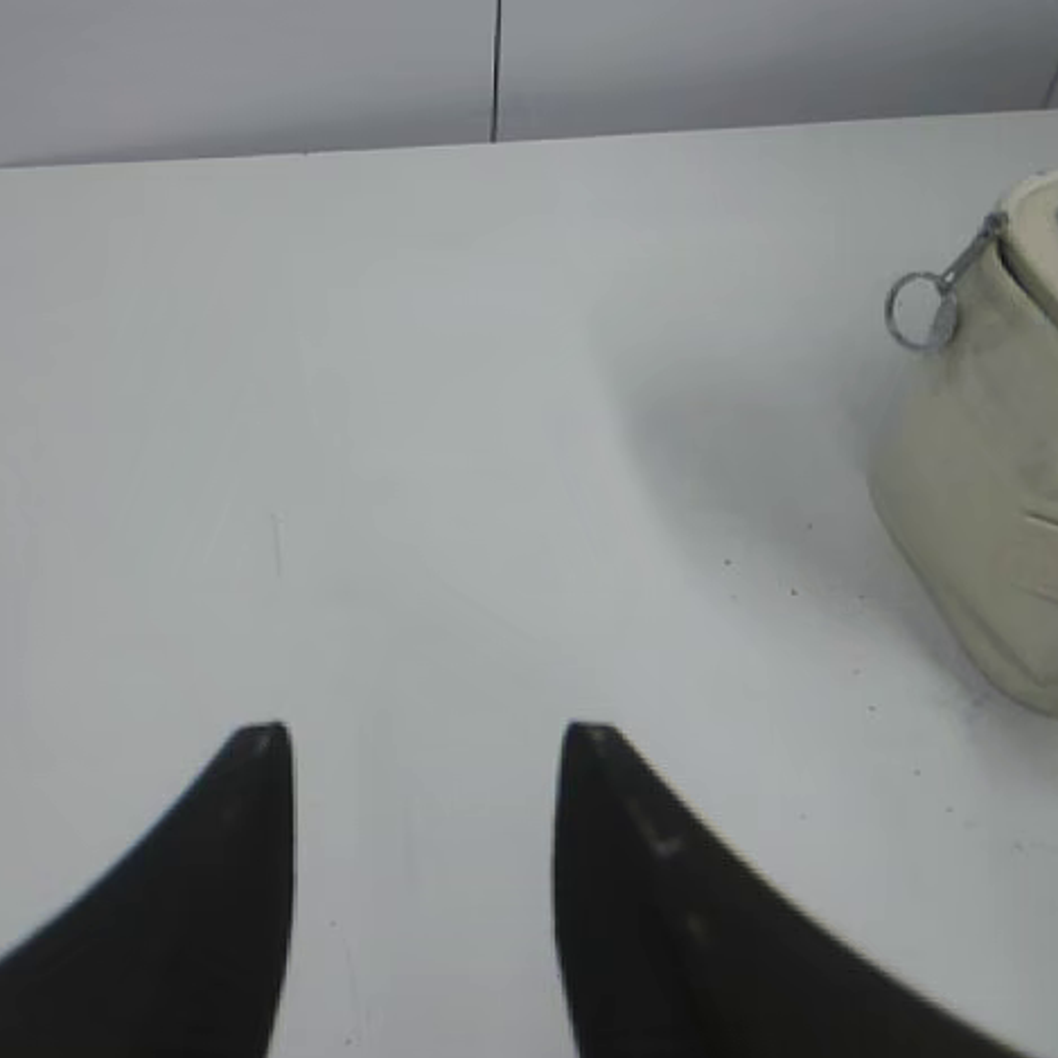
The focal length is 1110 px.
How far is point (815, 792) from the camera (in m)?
0.40
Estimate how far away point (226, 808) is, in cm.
9.5
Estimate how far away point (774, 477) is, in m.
0.50
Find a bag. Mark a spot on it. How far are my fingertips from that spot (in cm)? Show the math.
Where the fingertips would meet: at (422, 832), depth ≈ 12.0 cm
Bag: at (1007, 519), depth ≈ 39.4 cm
Forward = object depth - fingertip depth = 39.4 - 12.0 = 27.4 cm
Right of the fingertips ≈ 21.2 cm
Down from the fingertips ≈ -3.0 cm
Total distance = √(forward² + right² + down²) = √(27.4² + 21.2² + (-3.0)²) = 34.8 cm
